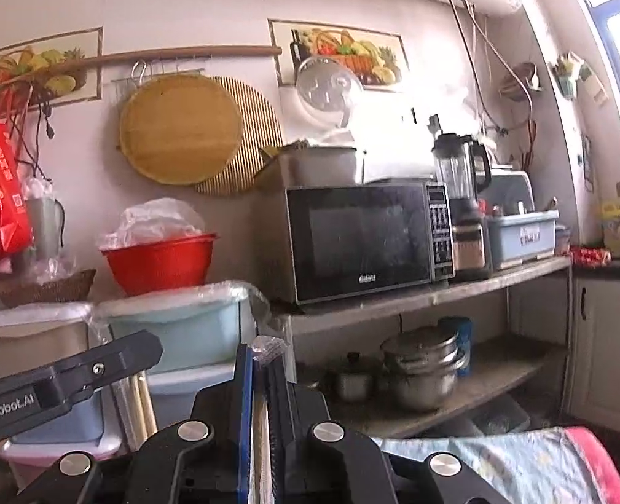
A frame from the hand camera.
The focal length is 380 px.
How far back from the lens is the microwave at (x=370, y=241)?
Answer: The microwave at (x=370, y=241) sits about 90.2 cm away.
How far back from the lens is pixel (x=333, y=223)?
Answer: Pixel (x=333, y=223) sits about 86.5 cm away.
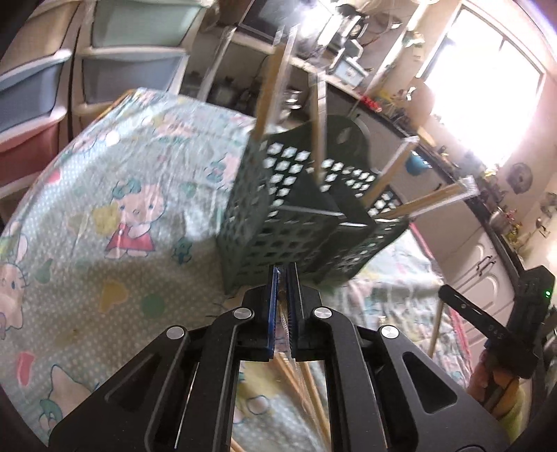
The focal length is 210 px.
How far back from the lens is pixel (x=297, y=342)?
Answer: Pixel (x=297, y=342) sits about 6.7 cm away.
How far back from the lens is the dark green perforated utensil basket at (x=296, y=216)?
Answer: The dark green perforated utensil basket at (x=296, y=216) sits about 13.6 cm away.
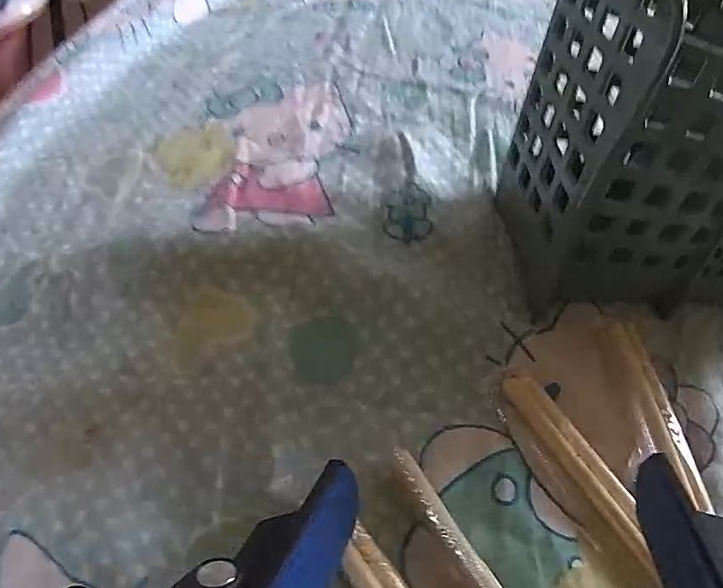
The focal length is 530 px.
How far back from the lens is the dark green slotted utensil basket at (x=711, y=140)?
Answer: The dark green slotted utensil basket at (x=711, y=140) sits about 12.0 cm away.
How far back from the lens is the patterned tablecloth at (x=146, y=244)?
Answer: The patterned tablecloth at (x=146, y=244) sits about 17.6 cm away.
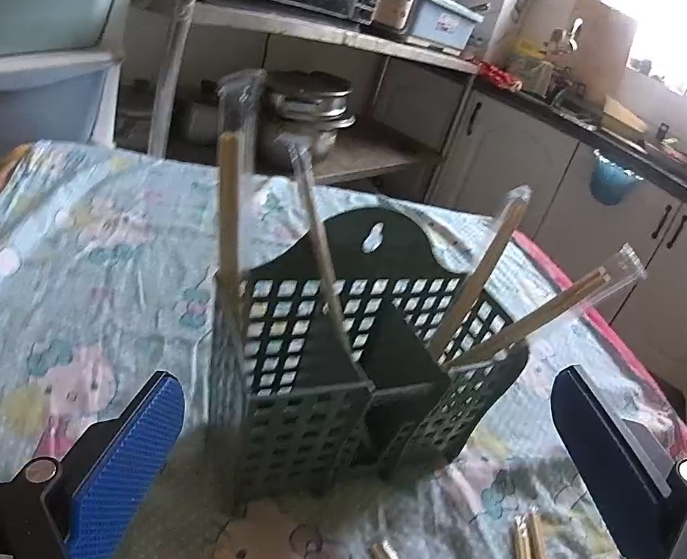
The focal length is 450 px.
How far back from the lens is the dark green lattice utensil holder at (x=353, y=374)?
Answer: The dark green lattice utensil holder at (x=353, y=374) sits about 22.1 cm away.
How far back from the lens is pixel (x=141, y=557)?
Answer: Pixel (x=141, y=557) sits about 19.3 cm away.
